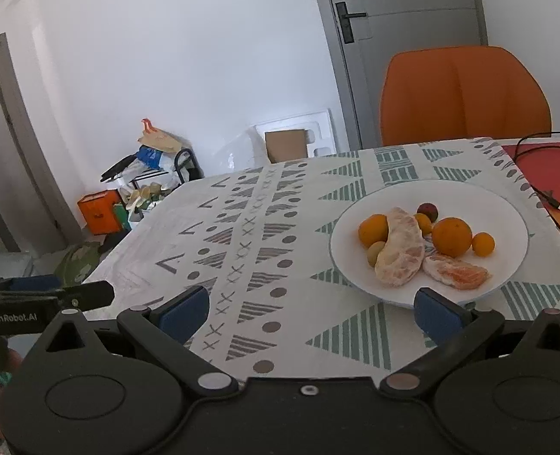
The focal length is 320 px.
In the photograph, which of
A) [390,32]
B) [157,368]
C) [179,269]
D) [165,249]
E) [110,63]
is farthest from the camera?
[110,63]

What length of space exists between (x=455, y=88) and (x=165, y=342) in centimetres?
86.9

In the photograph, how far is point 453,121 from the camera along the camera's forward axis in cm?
70.4

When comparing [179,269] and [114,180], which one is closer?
[179,269]

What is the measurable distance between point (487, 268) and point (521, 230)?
2.07 inches

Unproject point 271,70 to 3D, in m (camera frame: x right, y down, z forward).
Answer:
(-0.059, -0.862, 1.625)

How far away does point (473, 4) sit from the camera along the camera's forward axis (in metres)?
1.133

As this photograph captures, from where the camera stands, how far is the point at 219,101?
5.879 feet

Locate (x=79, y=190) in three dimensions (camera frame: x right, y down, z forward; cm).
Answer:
(-178.3, -30.3, 242.1)

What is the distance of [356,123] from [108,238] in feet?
6.602

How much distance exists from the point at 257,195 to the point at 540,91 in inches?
29.21

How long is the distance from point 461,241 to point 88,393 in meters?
0.310

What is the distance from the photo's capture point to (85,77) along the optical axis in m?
1.851

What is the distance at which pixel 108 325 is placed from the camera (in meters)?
0.081

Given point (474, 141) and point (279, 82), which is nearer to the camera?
point (474, 141)

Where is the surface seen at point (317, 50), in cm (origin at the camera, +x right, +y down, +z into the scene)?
(18.4, -93.6, 150.8)

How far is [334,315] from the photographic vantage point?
0.289 meters

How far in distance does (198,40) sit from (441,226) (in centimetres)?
181.6

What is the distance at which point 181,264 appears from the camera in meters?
0.430

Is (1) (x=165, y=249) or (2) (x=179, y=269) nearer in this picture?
(2) (x=179, y=269)

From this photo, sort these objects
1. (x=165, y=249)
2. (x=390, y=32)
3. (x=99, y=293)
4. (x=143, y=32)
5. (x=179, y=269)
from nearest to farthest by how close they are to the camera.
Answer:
(x=99, y=293)
(x=179, y=269)
(x=165, y=249)
(x=390, y=32)
(x=143, y=32)

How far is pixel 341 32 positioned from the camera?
4.654 ft

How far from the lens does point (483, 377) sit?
50mm
